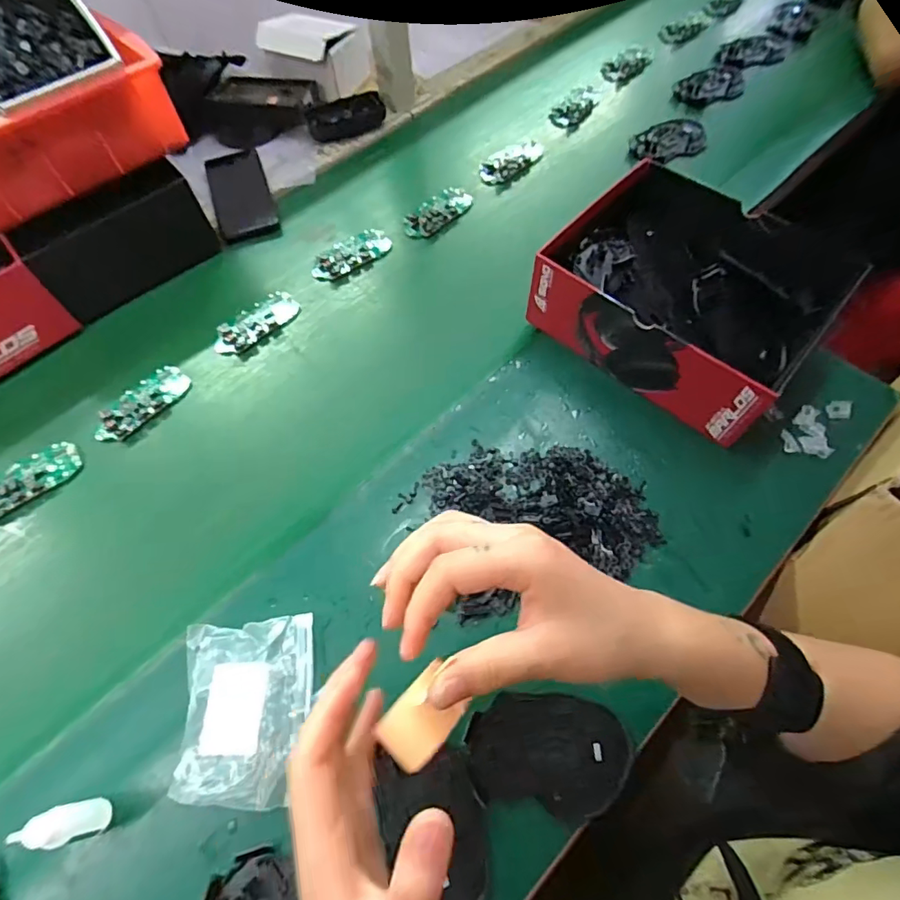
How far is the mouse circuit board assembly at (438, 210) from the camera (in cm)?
64.1
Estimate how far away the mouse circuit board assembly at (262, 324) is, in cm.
56.7
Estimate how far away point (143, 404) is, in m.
0.51
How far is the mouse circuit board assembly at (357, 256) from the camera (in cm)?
61.2
